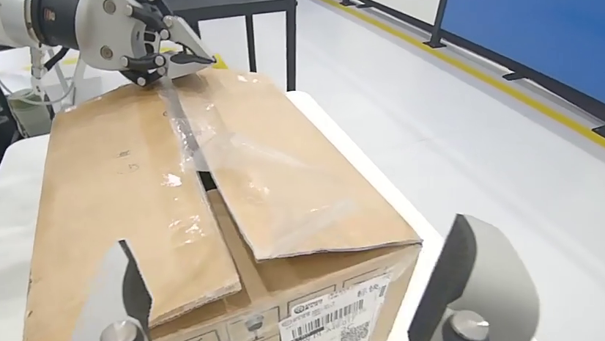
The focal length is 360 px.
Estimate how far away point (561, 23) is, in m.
1.879
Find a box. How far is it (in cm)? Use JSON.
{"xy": [278, 277], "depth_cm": 21.8}
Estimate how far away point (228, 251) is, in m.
0.210
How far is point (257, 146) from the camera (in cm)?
29.8
